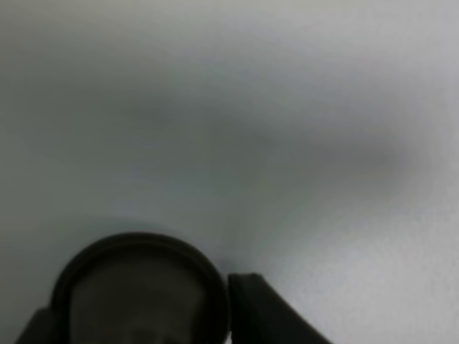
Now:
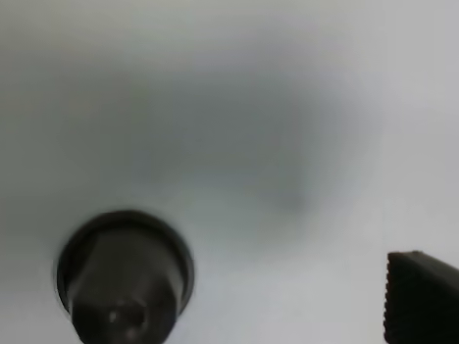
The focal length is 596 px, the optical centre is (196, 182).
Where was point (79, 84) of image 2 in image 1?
[80, 97]
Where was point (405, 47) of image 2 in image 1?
[455, 47]
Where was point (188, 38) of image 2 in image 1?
[204, 42]
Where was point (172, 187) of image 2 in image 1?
[187, 212]
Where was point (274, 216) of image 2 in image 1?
[304, 243]
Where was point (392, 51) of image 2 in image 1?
[440, 52]
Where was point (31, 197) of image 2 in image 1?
[27, 226]
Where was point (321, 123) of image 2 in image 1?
[357, 137]
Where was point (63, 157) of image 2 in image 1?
[62, 180]
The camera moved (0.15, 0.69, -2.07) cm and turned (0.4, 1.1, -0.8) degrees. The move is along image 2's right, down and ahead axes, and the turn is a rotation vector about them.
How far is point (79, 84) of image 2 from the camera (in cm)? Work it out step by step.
In image 1: (80, 97)
Lens distortion: small
With the camera's turn undone = (80, 97) rotated by (-0.4, -1.1, 0.8) degrees = (69, 99)
Shift in y = 99 - 84 = 15 px
Pixels from centre = 99 - 182 = -83 px
Depth = (focal length * move down - pixels from centre * move ahead) / shift = (596 * 0.69 - (-83) * (-2.07)) / 15 = (411.24 - 171.81) / 15 = 239.43 / 15 = 16.0 cm
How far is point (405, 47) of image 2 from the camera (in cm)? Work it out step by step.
In image 1: (455, 47)
Lens distortion: small
With the camera's turn undone = (455, 47) rotated by (-0.4, -1.1, 0.8) degrees = (443, 56)
Shift in x = 443 - 405 = 38 px
Pixels from centre = 443 - 196 = 247 px
Depth = (focal length * move right - pixels from centre * move ahead) / shift = (596 * 0.15 - 247 * (-2.07)) / 38 = (89.4 - (-511.29)) / 38 = 600.69 / 38 = 15.8 cm
